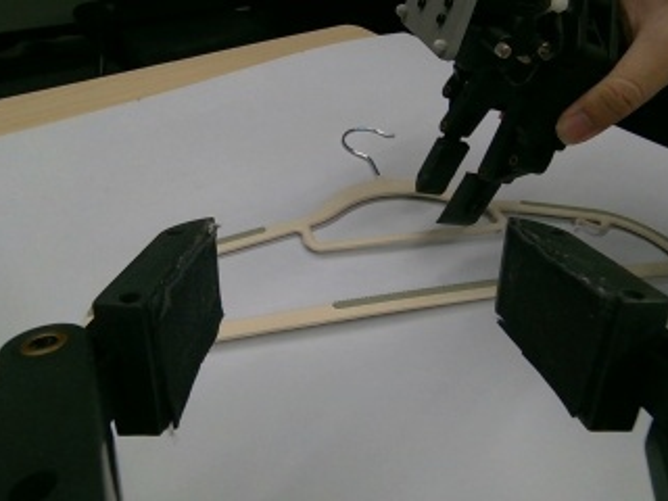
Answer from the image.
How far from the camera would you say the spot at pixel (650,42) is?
Around 20.2 cm.

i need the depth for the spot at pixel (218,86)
Around 45.0 cm.

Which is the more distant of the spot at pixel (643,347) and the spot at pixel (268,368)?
The spot at pixel (268,368).

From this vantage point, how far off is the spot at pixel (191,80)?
Around 48.4 cm.

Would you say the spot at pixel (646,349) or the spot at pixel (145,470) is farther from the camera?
The spot at pixel (145,470).

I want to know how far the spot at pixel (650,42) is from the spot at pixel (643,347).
Around 19.3 cm.

